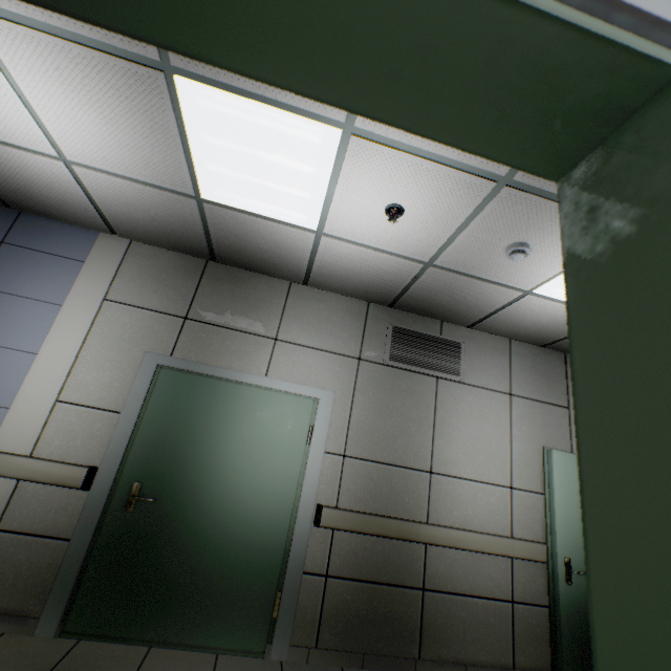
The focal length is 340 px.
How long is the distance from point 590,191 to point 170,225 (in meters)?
3.34

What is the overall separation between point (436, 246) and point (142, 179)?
238 centimetres

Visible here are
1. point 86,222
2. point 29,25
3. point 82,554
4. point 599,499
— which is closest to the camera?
point 599,499

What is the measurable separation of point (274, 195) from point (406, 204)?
98cm

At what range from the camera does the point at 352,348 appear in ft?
12.0

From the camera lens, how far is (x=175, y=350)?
3.26 metres

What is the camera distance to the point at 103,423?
9.66 ft

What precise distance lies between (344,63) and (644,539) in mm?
702

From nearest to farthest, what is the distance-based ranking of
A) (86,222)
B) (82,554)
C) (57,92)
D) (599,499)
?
1. (599,499)
2. (57,92)
3. (82,554)
4. (86,222)

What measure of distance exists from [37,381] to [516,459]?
4.72 meters

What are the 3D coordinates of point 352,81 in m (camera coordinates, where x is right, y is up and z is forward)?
(0.03, 0.39, 0.51)

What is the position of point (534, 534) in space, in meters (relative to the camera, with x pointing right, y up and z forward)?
(2.03, -2.03, 3.44)

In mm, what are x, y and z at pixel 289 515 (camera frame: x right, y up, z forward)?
(-409, -1614, 3012)

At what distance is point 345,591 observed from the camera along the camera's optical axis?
115 inches

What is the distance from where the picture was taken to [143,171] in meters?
2.52

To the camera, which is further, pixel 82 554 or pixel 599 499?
pixel 82 554

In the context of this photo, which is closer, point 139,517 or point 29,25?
point 29,25

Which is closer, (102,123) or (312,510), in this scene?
(102,123)

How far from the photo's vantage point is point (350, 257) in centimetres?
309

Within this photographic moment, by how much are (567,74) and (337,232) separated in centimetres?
240

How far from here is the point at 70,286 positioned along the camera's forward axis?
3.24m

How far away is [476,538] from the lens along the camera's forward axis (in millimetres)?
3252

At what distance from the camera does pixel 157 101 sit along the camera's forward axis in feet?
6.44
